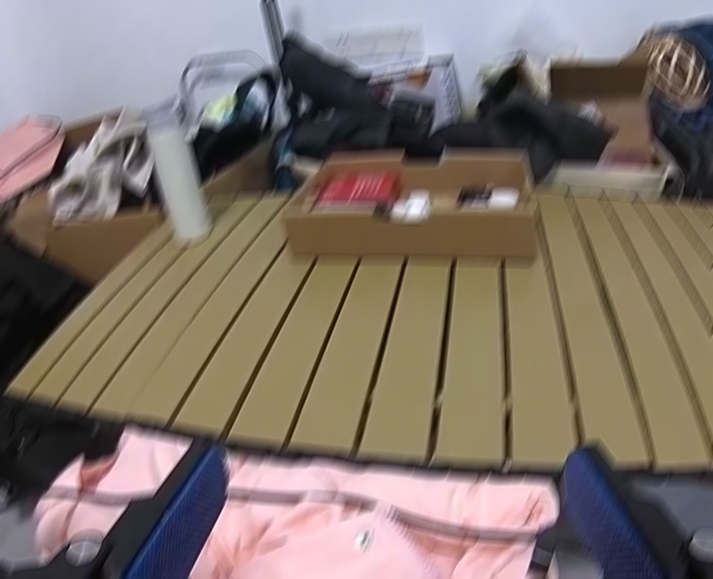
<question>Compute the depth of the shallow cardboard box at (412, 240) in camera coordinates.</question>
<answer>562 millimeters</answer>
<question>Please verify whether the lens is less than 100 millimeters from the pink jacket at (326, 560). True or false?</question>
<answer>false</answer>
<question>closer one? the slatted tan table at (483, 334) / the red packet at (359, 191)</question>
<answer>the slatted tan table</answer>
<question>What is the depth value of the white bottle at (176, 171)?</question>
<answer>666 millimeters</answer>
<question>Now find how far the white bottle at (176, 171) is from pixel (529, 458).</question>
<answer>603 millimeters</answer>
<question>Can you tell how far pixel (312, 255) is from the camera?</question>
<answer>606 millimeters</answer>
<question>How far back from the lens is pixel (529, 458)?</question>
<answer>329 millimeters</answer>
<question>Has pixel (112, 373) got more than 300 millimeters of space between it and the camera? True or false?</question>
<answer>true</answer>
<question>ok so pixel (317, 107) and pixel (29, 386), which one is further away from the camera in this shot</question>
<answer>pixel (317, 107)</answer>
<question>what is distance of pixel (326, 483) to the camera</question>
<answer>319 millimeters</answer>
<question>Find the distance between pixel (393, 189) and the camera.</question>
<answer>704 millimeters</answer>
